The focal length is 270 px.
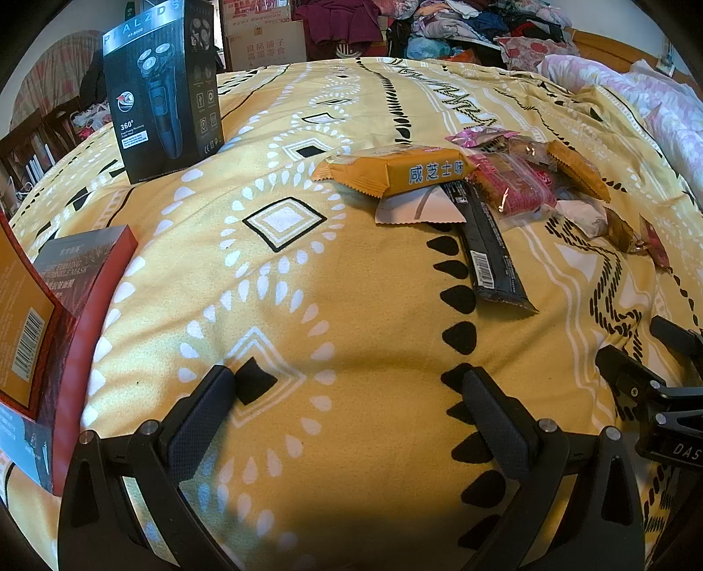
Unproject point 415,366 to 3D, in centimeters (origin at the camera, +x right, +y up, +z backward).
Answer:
(2.5, -2.8, -9.8)

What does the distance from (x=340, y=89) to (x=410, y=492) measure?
50.5cm

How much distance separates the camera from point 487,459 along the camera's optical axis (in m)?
0.073

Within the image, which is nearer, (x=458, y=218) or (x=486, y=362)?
(x=486, y=362)

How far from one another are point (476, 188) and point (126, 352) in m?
0.234

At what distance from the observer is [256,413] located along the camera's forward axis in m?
0.085

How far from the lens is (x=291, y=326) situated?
0.107m

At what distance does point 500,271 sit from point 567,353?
55 millimetres

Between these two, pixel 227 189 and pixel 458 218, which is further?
pixel 227 189

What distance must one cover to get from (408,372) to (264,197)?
5.30 inches

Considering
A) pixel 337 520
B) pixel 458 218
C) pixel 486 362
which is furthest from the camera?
pixel 458 218

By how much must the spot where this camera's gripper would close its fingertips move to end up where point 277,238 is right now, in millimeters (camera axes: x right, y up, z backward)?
(-38, 64, -8)

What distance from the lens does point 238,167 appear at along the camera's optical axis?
0.181 metres

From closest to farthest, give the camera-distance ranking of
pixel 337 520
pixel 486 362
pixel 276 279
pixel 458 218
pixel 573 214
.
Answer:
pixel 337 520, pixel 486 362, pixel 276 279, pixel 458 218, pixel 573 214

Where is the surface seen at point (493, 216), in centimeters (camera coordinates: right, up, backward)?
(9.7, 5.2, -15.9)

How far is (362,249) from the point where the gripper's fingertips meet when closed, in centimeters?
5.7

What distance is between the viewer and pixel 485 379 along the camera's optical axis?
8.5 centimetres

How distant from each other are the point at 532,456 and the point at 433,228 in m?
0.126

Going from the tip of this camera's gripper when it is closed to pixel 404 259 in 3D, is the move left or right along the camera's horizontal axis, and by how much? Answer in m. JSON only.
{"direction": "right", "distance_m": 0.027}

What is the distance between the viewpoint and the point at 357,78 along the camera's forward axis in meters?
0.428

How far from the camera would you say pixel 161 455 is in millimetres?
53

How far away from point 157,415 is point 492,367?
0.447 ft

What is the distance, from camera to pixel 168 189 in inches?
6.55

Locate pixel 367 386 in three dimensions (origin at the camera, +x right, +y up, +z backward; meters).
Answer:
(0.006, -0.033, -0.093)

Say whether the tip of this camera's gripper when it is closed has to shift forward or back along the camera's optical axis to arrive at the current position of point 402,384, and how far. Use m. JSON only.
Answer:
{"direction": "back", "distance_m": 0.037}

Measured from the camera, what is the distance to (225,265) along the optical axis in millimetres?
125
